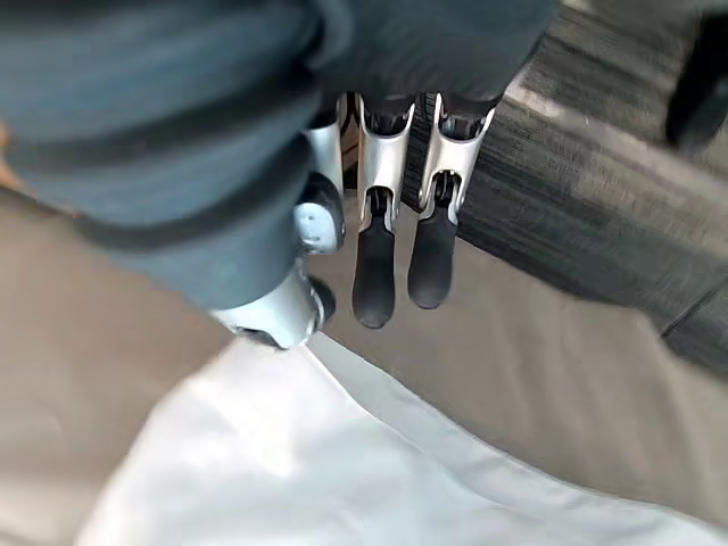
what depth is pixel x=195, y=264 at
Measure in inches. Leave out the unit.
2.5
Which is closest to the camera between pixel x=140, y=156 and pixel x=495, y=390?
pixel x=140, y=156
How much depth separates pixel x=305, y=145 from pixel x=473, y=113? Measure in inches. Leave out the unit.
1.6
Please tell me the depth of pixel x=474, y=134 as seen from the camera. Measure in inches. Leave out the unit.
4.6
